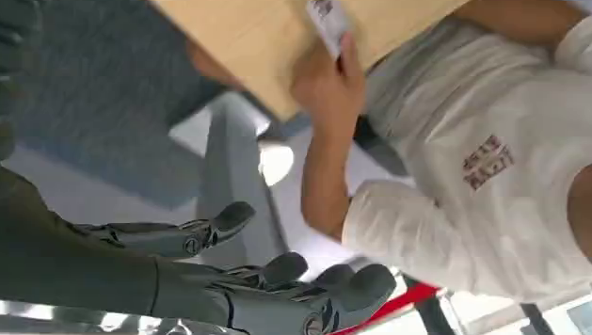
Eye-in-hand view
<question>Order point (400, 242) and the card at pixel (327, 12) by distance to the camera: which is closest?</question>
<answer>The card at pixel (327, 12)</answer>
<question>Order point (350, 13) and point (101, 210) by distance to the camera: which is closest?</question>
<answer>Point (350, 13)</answer>
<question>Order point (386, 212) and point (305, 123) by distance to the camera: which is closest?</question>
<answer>Point (386, 212)</answer>
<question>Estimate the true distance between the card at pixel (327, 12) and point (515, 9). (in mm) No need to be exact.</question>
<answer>About 407 millimeters</answer>
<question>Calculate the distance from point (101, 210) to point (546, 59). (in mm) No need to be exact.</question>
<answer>About 1839 millimeters</answer>
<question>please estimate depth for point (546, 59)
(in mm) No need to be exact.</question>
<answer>About 736 millimeters</answer>
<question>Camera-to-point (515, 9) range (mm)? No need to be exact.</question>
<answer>About 710 millimeters</answer>
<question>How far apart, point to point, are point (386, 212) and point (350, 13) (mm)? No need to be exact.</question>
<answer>About 313 millimeters</answer>
